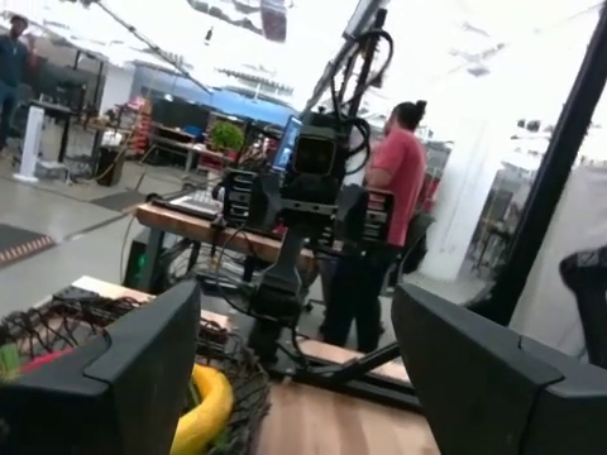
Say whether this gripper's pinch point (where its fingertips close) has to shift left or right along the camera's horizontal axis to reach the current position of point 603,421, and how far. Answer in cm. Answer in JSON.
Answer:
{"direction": "right", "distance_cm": 3.5}

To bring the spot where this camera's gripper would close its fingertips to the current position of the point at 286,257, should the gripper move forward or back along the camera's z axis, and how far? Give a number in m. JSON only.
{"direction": "forward", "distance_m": 0.592}

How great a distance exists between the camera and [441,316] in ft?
0.28

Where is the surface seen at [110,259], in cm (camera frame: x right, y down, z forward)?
(-157.7, 26.4, 320.8)

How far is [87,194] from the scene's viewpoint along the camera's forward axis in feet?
16.21

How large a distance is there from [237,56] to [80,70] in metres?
2.08

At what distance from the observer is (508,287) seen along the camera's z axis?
2.276 ft

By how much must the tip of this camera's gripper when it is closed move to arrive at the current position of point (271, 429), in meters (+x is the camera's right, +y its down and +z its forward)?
(-0.046, 0.262, 0.455)

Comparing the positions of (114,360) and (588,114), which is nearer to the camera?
(114,360)

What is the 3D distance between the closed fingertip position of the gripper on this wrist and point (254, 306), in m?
0.60

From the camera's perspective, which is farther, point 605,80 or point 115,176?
point 115,176

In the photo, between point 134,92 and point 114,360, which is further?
point 134,92

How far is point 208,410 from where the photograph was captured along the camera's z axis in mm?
433

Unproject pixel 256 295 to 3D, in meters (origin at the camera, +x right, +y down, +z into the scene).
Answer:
(-0.082, 0.115, 0.689)

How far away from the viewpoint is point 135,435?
0.06m

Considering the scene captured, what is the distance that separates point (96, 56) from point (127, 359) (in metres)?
6.28

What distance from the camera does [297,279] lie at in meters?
0.69

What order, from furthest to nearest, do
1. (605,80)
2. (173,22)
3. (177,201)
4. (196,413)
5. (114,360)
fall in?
(173,22)
(177,201)
(605,80)
(196,413)
(114,360)

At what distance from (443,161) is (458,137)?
1.092 ft

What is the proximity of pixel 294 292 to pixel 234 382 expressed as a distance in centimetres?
19.2

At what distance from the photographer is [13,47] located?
4.71m

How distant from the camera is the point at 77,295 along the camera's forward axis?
719 millimetres

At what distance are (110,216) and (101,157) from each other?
5.192ft

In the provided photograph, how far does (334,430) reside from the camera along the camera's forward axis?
0.61m

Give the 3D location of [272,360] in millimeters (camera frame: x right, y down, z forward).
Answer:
(-55, 230, 702)

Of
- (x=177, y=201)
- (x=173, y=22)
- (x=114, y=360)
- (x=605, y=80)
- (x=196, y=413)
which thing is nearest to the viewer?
(x=114, y=360)
